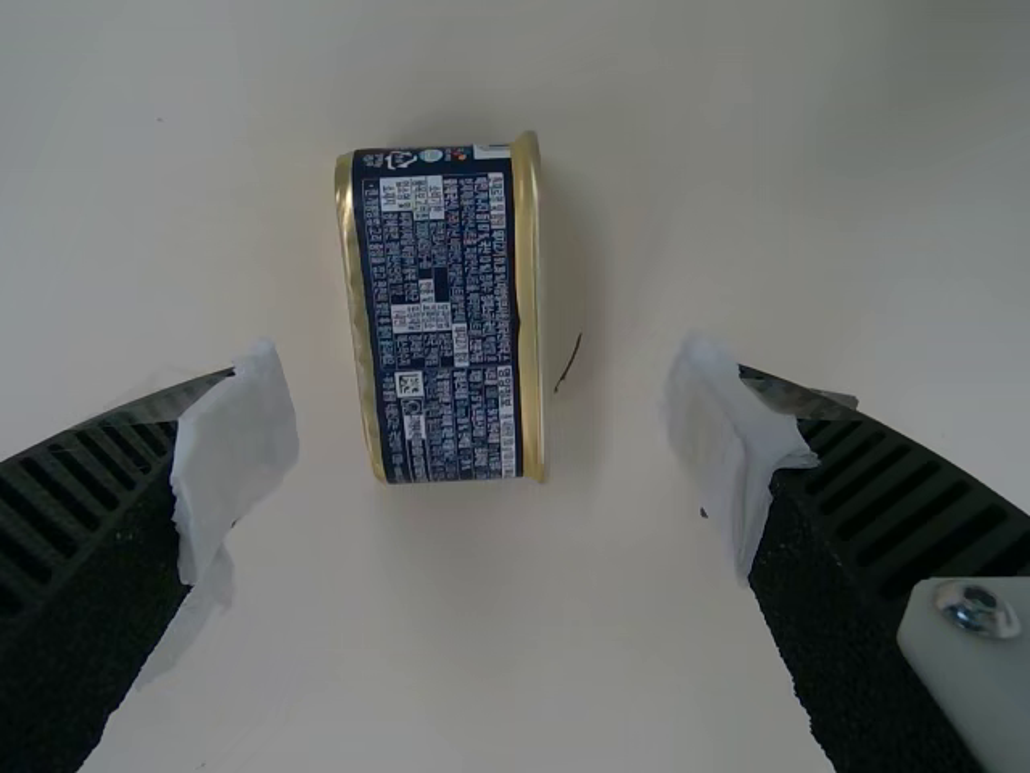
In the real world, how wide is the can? 49mm
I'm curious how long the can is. 90mm
